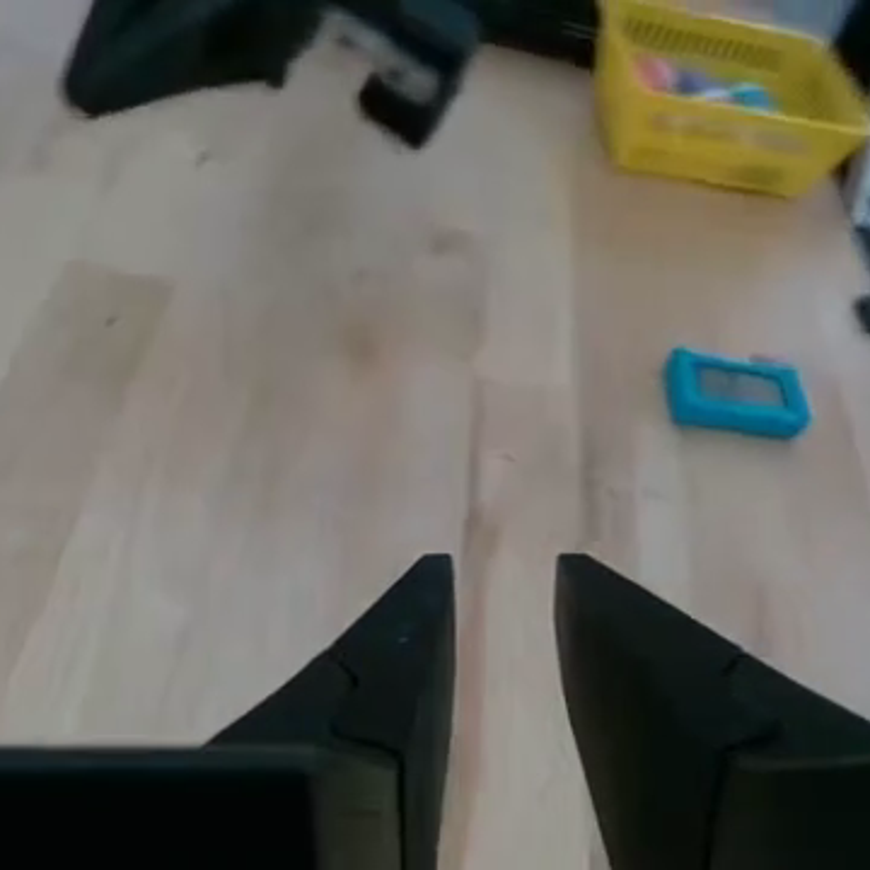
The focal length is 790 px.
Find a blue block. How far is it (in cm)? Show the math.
Pixel: (772, 421)
Edge pixels: (665, 384), (808, 405)
Size in pixels = sqrt((808 - 665)**2 + (405 - 384)**2) = 145 px
True size ~ 6.6 cm
Distance = focal length * true size / size in pixels = 790 * 6.6 / 145 = 36.0 cm
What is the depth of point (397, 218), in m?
0.40
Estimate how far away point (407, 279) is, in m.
0.38
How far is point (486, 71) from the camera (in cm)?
50.4
